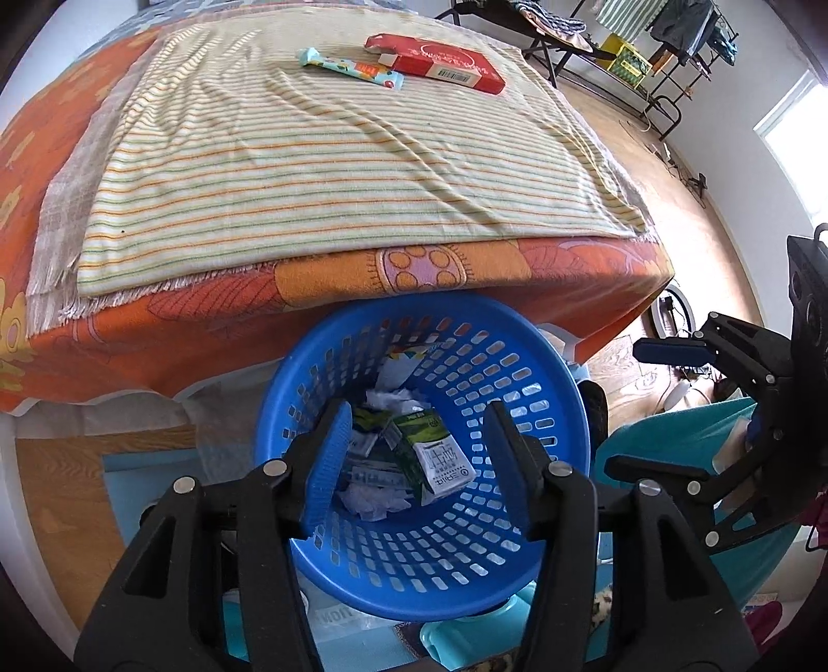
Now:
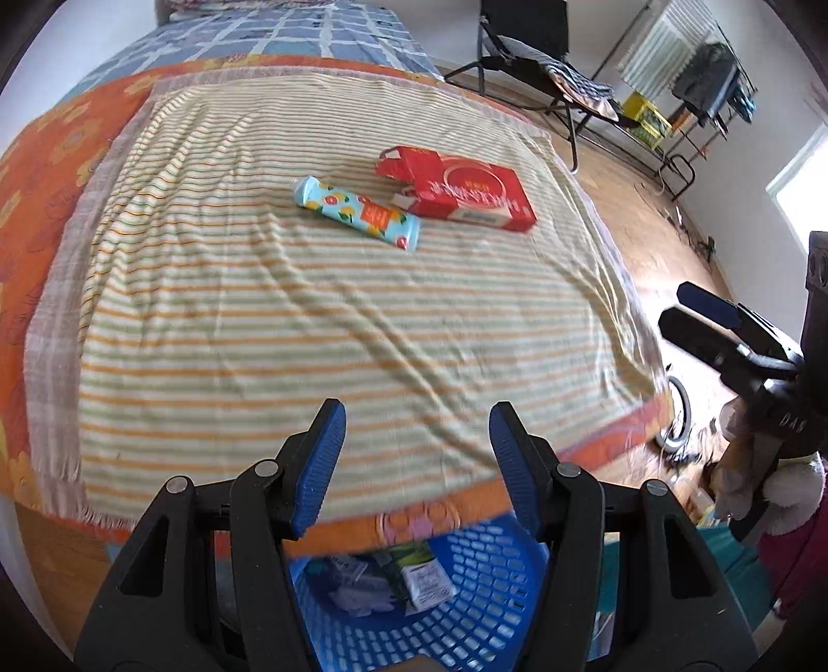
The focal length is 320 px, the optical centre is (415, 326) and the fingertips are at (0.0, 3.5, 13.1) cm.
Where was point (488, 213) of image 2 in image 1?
[460, 71]
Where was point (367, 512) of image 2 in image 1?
[365, 244]
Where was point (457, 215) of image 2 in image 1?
[434, 73]
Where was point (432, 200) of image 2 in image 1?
[411, 56]
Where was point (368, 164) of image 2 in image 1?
[357, 48]
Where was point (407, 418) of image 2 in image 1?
[401, 177]
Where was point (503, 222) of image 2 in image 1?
[474, 80]
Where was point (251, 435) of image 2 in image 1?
[257, 187]
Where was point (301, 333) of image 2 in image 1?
[308, 123]
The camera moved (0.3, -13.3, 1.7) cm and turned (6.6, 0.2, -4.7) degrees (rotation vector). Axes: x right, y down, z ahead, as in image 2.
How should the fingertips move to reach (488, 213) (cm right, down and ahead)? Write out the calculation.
In image 1: (460, 71)
Lens distortion: too large to triangulate
Depth by eye ≈ 26.6 cm
Right of the camera ≈ 6.5 cm
Down from the camera ≈ -10.1 cm
Offset = (right, down, depth) − fingertips = (6.5, -10.1, 26.6) − (0.0, 3.5, 13.1) = (6.5, -13.6, 13.5) cm
Is that point where the fingertips would close? no
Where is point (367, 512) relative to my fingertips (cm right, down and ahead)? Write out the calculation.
In image 1: (365, 244)
Lens distortion: too large to triangulate
Depth by eye ≈ 15.8 cm
Right of the camera ≈ -2.7 cm
Down from the camera ≈ 10.6 cm
Offset = (right, down, depth) − fingertips = (-2.7, 10.6, 15.8) − (0.0, 3.5, 13.1) = (-2.7, 7.1, 2.7) cm
Is that point where the fingertips would close? no
